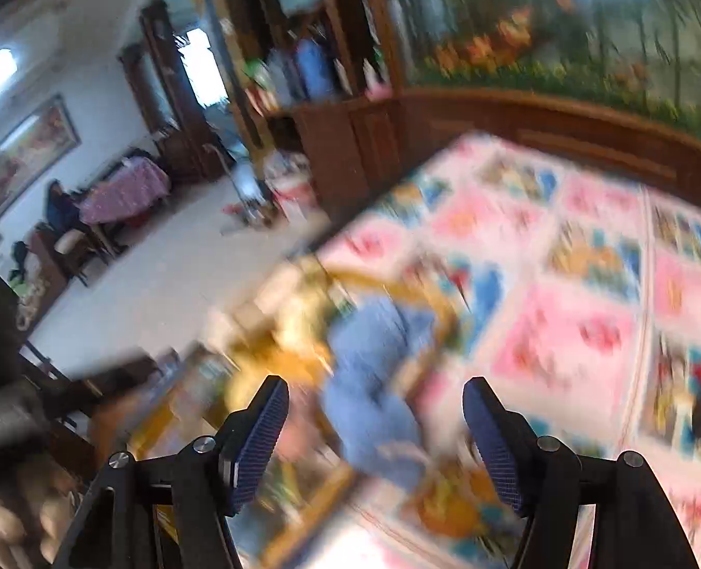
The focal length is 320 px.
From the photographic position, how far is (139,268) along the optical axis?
2.433m

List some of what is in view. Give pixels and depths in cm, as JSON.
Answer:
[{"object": "blue knitted doll", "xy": [370, 386], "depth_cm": 22.2}]

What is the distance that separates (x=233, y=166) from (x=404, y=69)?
2.871 metres

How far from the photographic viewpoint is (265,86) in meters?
1.607

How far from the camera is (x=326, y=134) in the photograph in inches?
59.96

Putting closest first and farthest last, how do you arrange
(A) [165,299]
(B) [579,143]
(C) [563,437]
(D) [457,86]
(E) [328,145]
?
(C) [563,437]
(B) [579,143]
(D) [457,86]
(E) [328,145]
(A) [165,299]

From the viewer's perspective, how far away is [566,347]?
240mm

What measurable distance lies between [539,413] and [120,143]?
5202mm

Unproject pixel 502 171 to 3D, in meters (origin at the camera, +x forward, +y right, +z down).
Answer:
(0.476, 0.256, -0.196)

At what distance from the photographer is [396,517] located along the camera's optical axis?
0.186 m

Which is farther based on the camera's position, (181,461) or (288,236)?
(288,236)

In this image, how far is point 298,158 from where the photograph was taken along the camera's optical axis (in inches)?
73.15

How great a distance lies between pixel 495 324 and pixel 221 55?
7.745ft

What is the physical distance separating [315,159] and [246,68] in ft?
2.626

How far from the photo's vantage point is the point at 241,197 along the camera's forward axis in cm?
223.0

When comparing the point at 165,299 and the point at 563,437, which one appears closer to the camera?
the point at 563,437

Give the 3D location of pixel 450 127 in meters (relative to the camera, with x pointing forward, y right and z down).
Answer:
(1.232, 0.427, -0.696)

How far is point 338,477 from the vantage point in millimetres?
179
